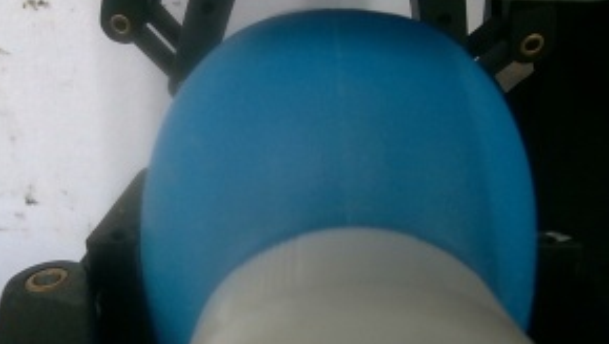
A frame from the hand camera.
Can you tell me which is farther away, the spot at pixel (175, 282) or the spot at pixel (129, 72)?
spot at pixel (129, 72)
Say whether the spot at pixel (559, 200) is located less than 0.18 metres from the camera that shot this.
no
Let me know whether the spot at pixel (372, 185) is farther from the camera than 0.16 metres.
no
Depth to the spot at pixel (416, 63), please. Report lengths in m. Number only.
0.085
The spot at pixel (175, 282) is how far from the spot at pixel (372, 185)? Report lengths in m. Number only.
0.040
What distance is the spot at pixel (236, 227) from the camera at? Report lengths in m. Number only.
0.076
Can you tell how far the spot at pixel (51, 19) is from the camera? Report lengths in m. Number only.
0.235
